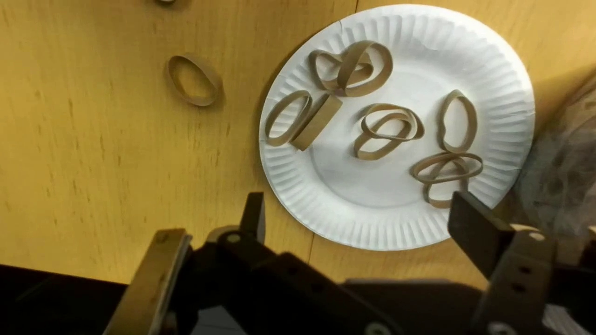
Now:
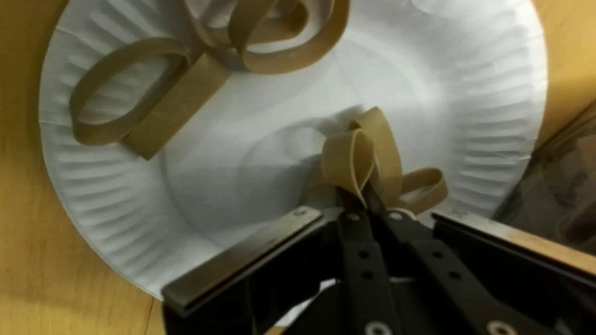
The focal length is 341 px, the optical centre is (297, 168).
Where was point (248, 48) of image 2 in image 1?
[347, 86]
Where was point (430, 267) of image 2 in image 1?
on the gripper
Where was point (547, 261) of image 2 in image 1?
on the gripper
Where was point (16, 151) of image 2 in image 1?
[245, 157]
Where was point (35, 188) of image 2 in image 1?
[252, 175]
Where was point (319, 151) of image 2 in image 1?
[397, 132]
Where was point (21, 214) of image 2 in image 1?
[245, 190]
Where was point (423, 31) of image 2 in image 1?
[437, 58]
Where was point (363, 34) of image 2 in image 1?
[405, 66]
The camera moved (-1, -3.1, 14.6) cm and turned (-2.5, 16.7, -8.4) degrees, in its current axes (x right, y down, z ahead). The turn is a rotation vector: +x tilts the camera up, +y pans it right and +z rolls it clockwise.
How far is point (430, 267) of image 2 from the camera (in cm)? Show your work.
Match in image 1: it moves with the camera, so can't triangulate
Depth by eye ~ 9.2 cm
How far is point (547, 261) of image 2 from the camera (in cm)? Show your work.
Match in image 1: it moves with the camera, so can't triangulate
Depth by eye ~ 10.1 cm
